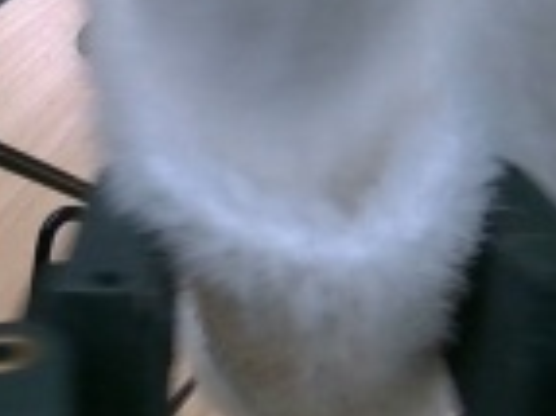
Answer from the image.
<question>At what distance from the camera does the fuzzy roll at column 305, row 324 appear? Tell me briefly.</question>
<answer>9.2 centimeters from the camera.</answer>
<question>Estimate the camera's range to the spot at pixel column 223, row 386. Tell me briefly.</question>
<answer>10.1 centimeters or so.</answer>
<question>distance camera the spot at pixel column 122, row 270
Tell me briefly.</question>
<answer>Close to 7.9 centimeters.</answer>
